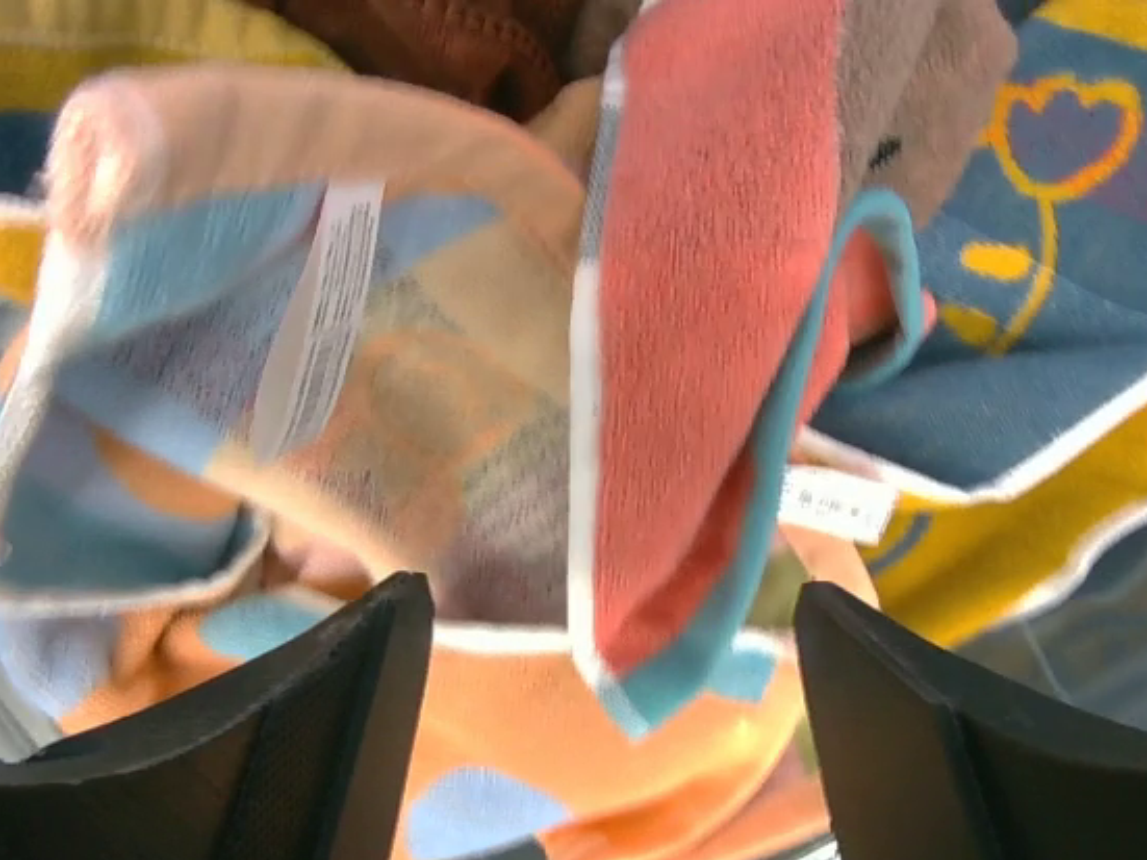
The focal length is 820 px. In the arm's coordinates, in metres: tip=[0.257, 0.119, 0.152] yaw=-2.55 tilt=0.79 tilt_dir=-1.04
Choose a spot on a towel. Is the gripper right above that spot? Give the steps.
Towel: at (1102, 369)
Where the gripper would land: (608, 588)
Gap right in the picture ~ 0.151 m
Gap up in the picture ~ 0.049 m
Picture right, in the arm's axes = (cos(yaw), sin(yaw)) = (cos(-2.55), sin(-2.55)) = (-0.830, -0.558)
Picture up, in the arm's axes = (-sin(yaw), cos(yaw)) = (0.558, -0.830)
Move = gap right * picture right + gap up * picture up = 0.151 * (-0.830, -0.558) + 0.049 * (0.558, -0.830) = (-0.098, -0.125) m
Target = tip + move = (0.257, 0.119) + (-0.098, -0.125) = (0.159, -0.006) m
Length of the move = sqrt((-0.098)**2 + (-0.125)**2) = 0.159 m
Lined up (within 0.02 m)? 0.159 >= 0.02, so no
